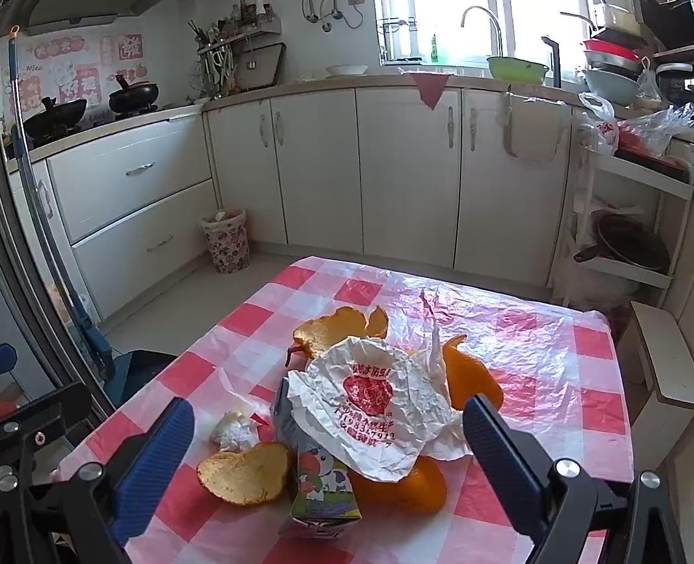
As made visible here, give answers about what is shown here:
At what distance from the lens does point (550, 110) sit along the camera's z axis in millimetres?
710

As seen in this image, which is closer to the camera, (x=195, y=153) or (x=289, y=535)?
(x=289, y=535)

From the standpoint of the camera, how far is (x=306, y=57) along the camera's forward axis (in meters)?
1.515

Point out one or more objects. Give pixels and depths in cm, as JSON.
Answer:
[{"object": "bin", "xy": [226, 239], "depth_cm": 139.4}, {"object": "wrapper", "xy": [372, 406], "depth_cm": 25.1}, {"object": "carton", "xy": [323, 494], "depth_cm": 17.1}, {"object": "tissue", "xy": [233, 428], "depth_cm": 25.3}, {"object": "cupped peel", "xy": [244, 472], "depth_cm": 22.6}]

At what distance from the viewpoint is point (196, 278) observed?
143.5 centimetres

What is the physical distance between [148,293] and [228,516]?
130.4 cm

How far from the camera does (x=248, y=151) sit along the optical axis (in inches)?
52.63

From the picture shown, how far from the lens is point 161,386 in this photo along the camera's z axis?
0.311m

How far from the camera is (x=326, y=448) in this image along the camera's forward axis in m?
0.186

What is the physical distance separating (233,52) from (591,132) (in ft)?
5.822

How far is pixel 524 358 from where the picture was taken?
13.08 inches

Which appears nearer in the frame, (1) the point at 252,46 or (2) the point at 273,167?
(2) the point at 273,167

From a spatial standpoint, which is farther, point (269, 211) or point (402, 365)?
point (269, 211)

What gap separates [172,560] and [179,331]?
1.071m

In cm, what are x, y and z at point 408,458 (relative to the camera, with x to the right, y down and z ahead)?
(4.3, 11.8, 20.2)

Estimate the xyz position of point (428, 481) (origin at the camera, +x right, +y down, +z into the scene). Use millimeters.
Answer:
(59, 137, 201)

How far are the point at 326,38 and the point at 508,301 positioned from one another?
1.679 m

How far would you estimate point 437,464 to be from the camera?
0.235 m
